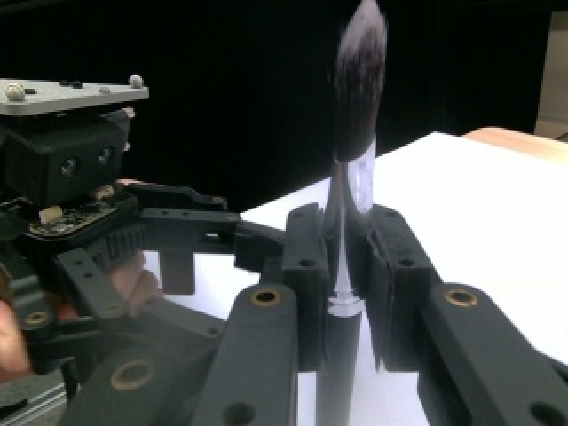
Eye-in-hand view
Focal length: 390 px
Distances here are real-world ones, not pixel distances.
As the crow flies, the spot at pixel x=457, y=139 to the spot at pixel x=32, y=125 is 50 centimetres.
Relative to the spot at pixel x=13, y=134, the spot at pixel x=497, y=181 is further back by 25 centimetres.
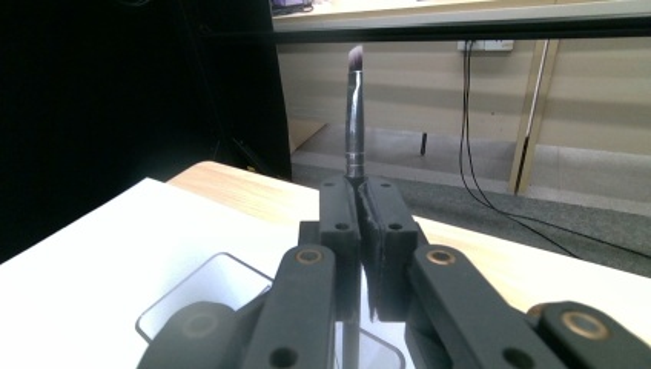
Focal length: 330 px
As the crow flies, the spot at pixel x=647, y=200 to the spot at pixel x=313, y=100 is 141 centimetres.
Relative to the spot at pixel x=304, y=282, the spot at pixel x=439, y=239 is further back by 29 centimetres.
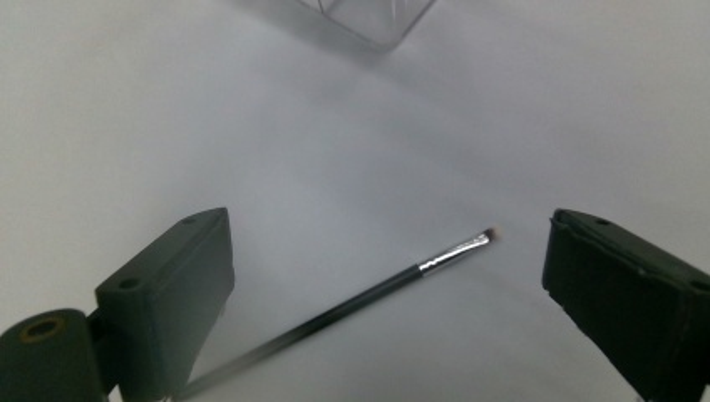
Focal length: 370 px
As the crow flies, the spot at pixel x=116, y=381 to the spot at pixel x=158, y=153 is 14 centimetres.
